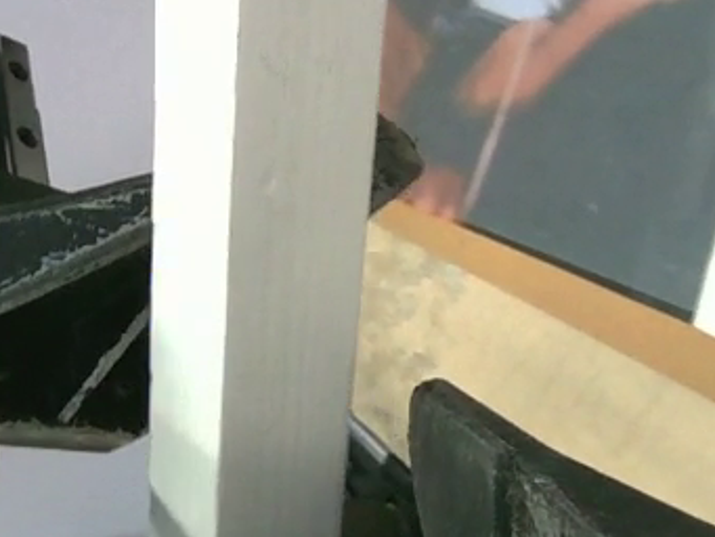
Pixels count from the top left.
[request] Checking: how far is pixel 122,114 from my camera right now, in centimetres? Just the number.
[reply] 69.8
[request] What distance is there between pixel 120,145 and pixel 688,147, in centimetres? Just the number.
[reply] 43.3
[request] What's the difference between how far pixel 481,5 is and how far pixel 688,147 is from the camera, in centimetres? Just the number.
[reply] 9.6
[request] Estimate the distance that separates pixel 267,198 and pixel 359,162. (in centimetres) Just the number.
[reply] 1.4
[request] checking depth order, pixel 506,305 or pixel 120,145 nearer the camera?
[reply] pixel 506,305
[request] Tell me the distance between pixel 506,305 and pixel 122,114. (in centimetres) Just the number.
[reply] 34.0
